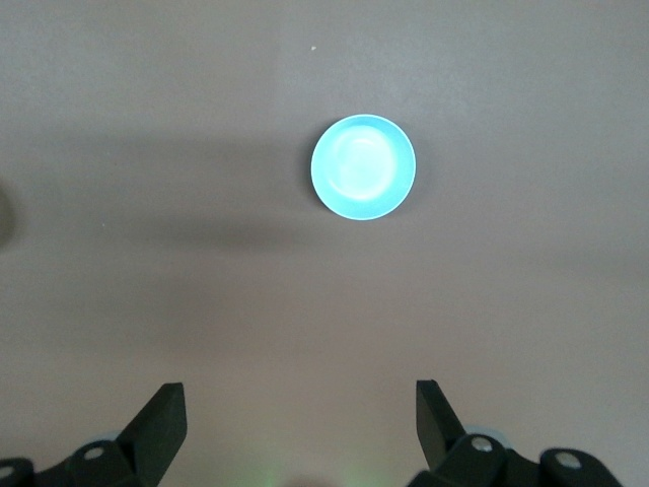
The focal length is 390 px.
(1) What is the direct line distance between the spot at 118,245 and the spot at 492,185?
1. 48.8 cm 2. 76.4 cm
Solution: 1.
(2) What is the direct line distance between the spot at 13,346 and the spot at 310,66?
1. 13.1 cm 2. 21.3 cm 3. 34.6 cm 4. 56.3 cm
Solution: 4.
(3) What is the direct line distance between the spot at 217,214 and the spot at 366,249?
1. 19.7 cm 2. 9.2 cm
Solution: 1.
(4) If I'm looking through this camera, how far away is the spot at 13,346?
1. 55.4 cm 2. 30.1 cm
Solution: 1.
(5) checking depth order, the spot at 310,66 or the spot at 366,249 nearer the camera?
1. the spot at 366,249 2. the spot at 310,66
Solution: 2.
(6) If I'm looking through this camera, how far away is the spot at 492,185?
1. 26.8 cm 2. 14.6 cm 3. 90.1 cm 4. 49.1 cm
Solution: 4.
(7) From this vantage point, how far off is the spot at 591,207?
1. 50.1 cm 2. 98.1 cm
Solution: 1.
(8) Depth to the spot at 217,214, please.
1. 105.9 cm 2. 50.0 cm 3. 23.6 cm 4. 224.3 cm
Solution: 2.
